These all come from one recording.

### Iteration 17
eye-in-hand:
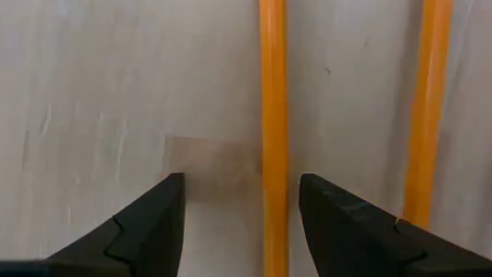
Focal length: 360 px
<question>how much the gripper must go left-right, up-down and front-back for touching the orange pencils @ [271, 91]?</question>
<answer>7 mm right, 30 mm up and 3 mm forward</answer>

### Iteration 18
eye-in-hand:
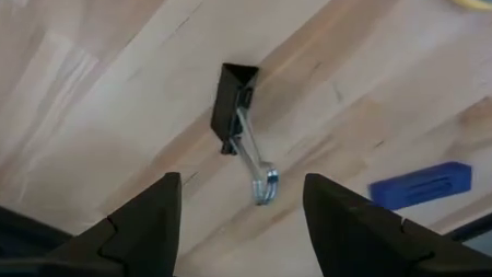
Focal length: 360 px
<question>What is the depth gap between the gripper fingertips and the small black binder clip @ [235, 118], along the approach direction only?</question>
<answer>41 mm</answer>
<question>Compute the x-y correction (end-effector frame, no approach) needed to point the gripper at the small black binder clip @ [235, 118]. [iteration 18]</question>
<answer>1 mm left and 9 mm up</answer>

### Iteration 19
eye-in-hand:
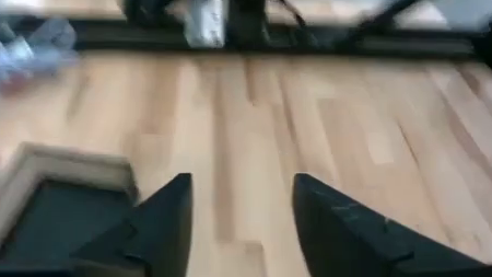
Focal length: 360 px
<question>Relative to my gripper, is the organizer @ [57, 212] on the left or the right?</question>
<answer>left</answer>

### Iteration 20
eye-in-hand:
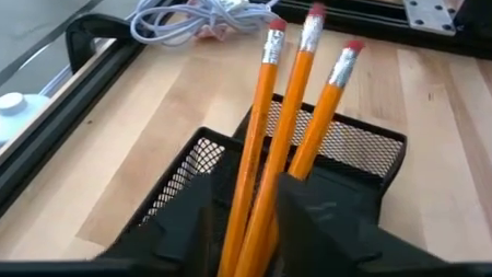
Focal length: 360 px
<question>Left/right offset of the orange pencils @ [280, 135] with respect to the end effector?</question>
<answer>17 mm right</answer>
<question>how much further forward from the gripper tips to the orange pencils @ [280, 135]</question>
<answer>33 mm</answer>

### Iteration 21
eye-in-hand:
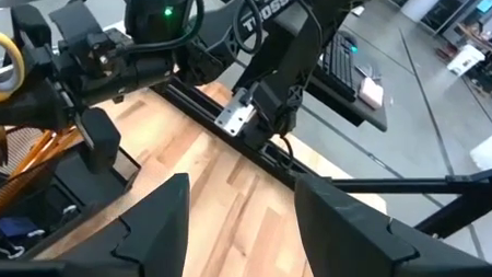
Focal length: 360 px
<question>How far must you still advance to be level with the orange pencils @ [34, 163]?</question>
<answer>243 mm</answer>
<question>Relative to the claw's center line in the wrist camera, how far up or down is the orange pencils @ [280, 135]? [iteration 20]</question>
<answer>5 mm up</answer>
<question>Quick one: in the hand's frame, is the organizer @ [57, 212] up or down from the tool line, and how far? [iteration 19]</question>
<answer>131 mm down</answer>
